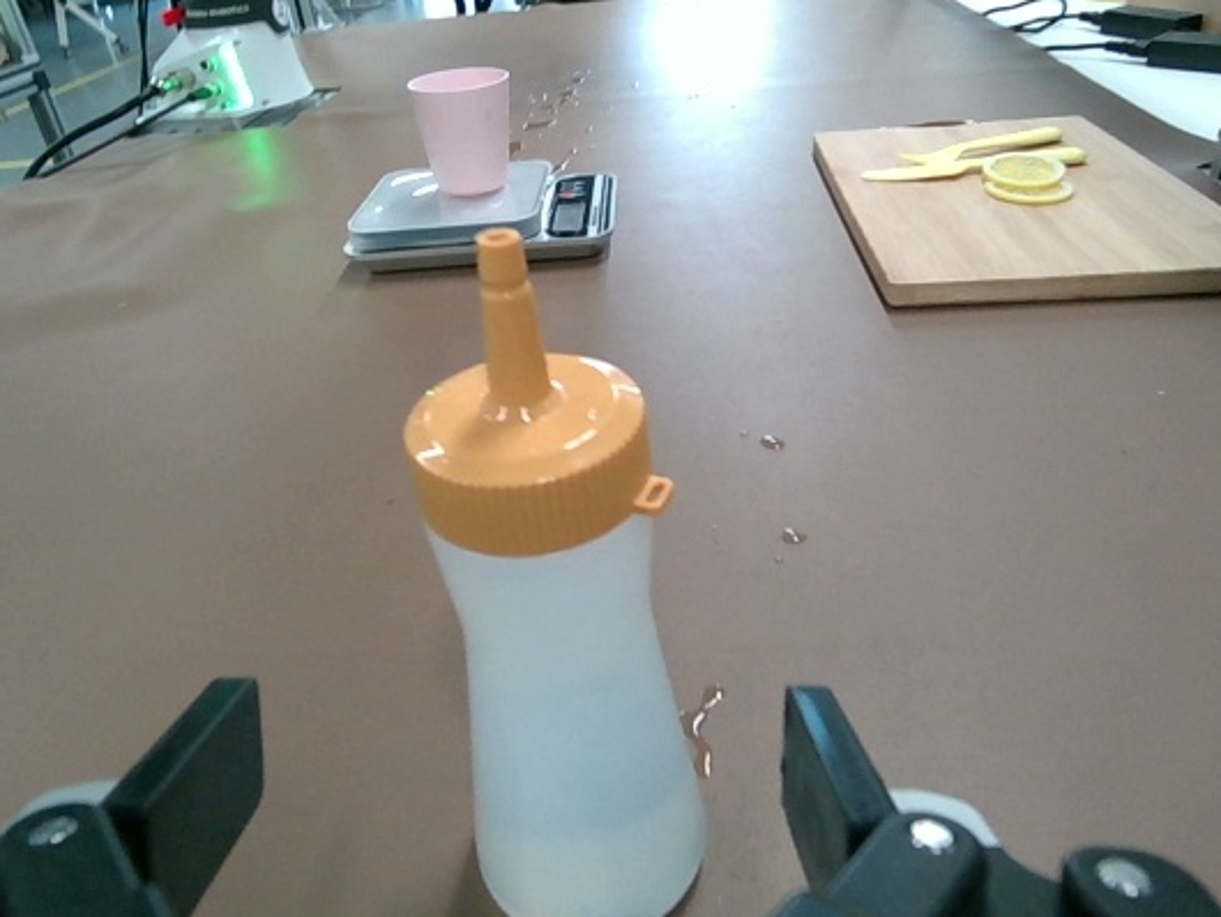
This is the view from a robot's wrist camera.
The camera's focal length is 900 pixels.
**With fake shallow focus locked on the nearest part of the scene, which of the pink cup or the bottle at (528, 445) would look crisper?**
the bottle

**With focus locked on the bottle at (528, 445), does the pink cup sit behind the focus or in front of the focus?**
behind the focus

